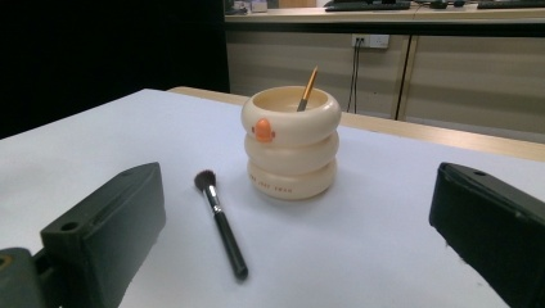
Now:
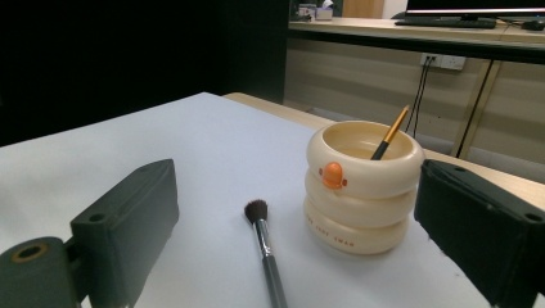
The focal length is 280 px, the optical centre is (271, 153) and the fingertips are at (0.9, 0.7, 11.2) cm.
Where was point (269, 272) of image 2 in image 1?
[220, 225]
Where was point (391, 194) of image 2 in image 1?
[316, 139]
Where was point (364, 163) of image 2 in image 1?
[288, 116]
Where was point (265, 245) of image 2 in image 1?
[215, 205]
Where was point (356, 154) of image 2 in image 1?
[282, 110]
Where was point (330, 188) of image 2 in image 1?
[263, 142]
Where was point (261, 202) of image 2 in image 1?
[208, 171]
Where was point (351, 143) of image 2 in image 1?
[282, 107]
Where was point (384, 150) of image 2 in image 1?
[305, 105]
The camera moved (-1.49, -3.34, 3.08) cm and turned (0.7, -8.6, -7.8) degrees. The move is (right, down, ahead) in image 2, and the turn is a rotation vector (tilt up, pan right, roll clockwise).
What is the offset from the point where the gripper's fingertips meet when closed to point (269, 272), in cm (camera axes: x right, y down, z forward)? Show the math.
Same point in image 1: (220, 225)
Lens distortion: small
With the camera's turn undone = (220, 225) rotated by (-0.7, 8.6, 7.8) degrees = (253, 223)
Parallax in y = 223 - 272 = -49 px
Pixels from centre = 223 - 153 = 70 px
Depth = (focal length * move down - pixels from centre * move ahead) / parallax = (280 * (-3.34) - 70 * 3.08) / (-49) = (-935.2 - 215.6) / (-49) = -1150.8 / (-49) = 23.5 cm
Right of the camera = (x - centre x) * depth / focal length = (269 - 271) * 23.5 / 280 = -0.2 cm
Down from the camera = (y - centre y) * depth / focal length = (272 - 153) * 23.5 / 280 = 10.0 cm
Offset = (right, down, depth) - fingertips = (-0.2, 10.0, 23.5) - (0.9, 0.7, 11.2) = (-1.1, 9.3, 12.3) cm
If I closed now, would that point be between the fingertips? no
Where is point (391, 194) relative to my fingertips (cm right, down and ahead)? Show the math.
Same point in image 1: (316, 139)
Lens distortion: small
With the camera's turn undone = (316, 139) rotated by (-0.7, 8.6, 7.8) degrees = (362, 151)
Parallax in y = 151 - 194 = -43 px
Pixels from centre = 151 - 153 = -2 px
Depth = (focal length * move down - pixels from centre * move ahead) / parallax = (280 * (-3.34) - (-2) * 3.08) / (-43) = (-935.2 - (-6.16)) / (-43) = -929.04 / (-43) = 21.6 cm
Right of the camera = (x - centre x) * depth / focal length = (391 - 271) * 21.6 / 280 = 9.3 cm
Down from the camera = (y - centre y) * depth / focal length = (194 - 153) * 21.6 / 280 = 3.2 cm
Offset = (right, down, depth) - fingertips = (9.3, 3.2, 21.6) - (0.9, 0.7, 11.2) = (8.4, 2.5, 10.4) cm
If I closed now, would that point be between the fingertips? no
